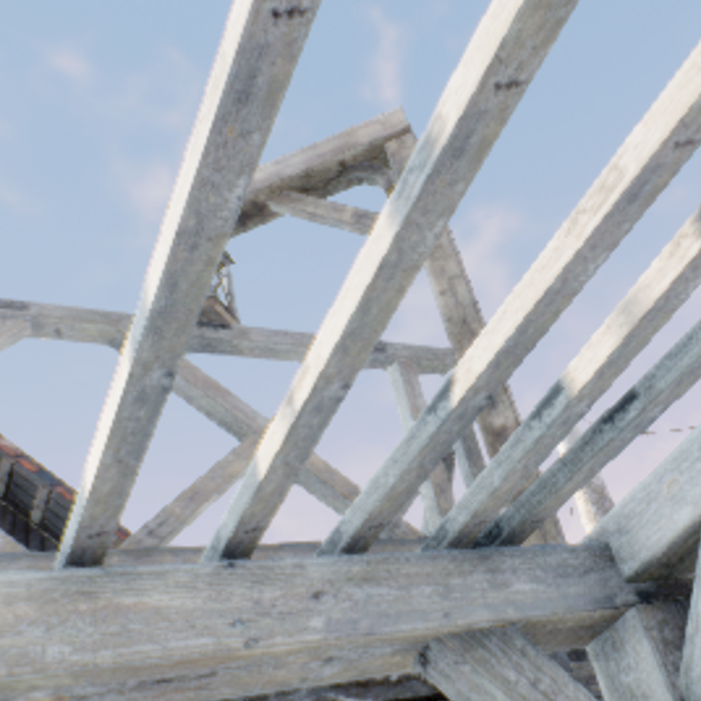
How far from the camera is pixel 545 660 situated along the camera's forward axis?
6.51 ft

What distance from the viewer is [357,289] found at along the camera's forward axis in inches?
51.8

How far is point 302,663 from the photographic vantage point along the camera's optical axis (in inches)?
73.9

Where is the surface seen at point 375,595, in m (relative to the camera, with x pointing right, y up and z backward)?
(0.07, -0.55, -1.92)

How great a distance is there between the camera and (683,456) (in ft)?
6.61

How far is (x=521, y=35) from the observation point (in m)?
0.98

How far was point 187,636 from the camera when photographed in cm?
173

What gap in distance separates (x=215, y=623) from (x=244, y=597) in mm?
80

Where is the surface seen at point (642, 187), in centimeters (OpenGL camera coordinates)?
(45, 25, -121)

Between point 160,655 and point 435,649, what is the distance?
622 millimetres

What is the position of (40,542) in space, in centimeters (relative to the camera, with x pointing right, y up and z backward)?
(-280, -182, -889)

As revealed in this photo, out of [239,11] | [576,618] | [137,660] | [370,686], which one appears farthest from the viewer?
[370,686]

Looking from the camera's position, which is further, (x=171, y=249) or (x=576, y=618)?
(x=576, y=618)

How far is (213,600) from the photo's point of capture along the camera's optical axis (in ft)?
5.89

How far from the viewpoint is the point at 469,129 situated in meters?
1.08

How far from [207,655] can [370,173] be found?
3.58 meters

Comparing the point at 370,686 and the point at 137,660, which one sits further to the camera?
the point at 370,686

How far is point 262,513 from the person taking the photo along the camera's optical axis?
1742mm

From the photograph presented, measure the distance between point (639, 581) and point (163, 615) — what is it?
1.23 m

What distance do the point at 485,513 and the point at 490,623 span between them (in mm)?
264

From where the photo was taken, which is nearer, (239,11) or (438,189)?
(239,11)

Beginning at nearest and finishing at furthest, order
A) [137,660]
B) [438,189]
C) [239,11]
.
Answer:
[239,11] → [438,189] → [137,660]

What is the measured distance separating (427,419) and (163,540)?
138cm
